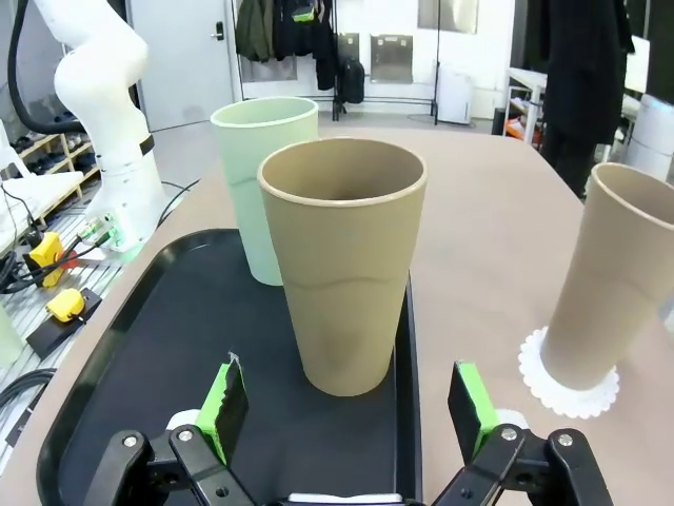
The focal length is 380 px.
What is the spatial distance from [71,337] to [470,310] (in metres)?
0.57

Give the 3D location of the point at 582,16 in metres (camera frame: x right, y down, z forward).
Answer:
(1.147, -1.160, 1.253)

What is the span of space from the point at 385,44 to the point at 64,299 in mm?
3714

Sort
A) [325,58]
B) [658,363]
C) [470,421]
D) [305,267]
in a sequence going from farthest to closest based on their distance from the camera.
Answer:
[325,58] → [658,363] → [305,267] → [470,421]

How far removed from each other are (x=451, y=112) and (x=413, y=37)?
85.0cm

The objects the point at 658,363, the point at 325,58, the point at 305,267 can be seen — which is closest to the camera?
the point at 305,267

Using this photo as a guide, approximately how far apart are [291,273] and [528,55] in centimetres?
414.6

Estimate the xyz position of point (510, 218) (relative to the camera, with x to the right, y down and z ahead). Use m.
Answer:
(0.218, -0.056, 0.451)

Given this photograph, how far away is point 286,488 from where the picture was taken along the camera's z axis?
20.4 centimetres

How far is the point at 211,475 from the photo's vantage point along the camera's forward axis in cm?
7.8

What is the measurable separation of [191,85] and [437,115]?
2.61 meters

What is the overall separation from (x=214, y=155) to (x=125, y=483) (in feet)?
10.63

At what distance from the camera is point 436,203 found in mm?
481

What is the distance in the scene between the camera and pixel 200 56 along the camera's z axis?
3.39 meters

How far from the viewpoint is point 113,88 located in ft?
1.57

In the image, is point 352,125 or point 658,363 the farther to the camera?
point 352,125

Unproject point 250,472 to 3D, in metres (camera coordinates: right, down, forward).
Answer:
(-0.056, 0.133, 0.212)

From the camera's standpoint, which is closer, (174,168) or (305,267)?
(305,267)

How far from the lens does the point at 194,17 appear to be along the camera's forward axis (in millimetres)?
3119

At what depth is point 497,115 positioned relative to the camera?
2951 millimetres

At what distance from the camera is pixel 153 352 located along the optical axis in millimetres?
290

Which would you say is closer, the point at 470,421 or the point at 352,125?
the point at 470,421

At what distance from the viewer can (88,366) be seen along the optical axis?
0.856 feet
